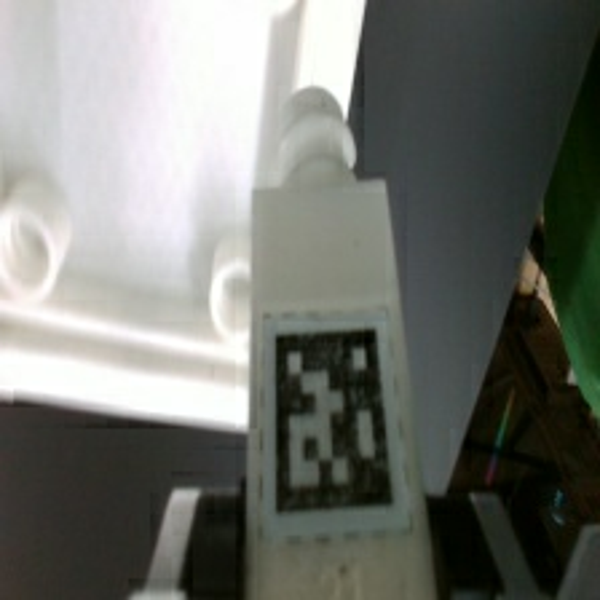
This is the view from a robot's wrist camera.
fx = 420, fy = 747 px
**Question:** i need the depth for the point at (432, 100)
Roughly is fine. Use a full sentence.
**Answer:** The depth of the point at (432, 100) is 253 millimeters.

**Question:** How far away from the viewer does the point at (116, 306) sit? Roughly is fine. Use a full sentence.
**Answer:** The distance from the camera to the point at (116, 306) is 255 millimeters.

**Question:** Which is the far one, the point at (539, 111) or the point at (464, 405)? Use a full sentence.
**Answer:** Comparing the point at (464, 405) and the point at (539, 111), the more distant object is the point at (464, 405).

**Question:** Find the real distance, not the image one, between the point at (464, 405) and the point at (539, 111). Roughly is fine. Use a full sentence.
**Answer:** A straight line from the point at (464, 405) to the point at (539, 111) would be 136 millimeters long.

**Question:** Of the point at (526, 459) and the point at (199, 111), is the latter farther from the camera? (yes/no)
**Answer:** No.

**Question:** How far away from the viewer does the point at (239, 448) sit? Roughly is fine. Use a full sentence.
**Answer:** The point at (239, 448) lies at roughly 321 millimeters from the camera.

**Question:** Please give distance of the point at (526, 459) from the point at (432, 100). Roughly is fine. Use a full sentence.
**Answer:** As the crow flies, the point at (526, 459) to the point at (432, 100) is 999 millimeters.

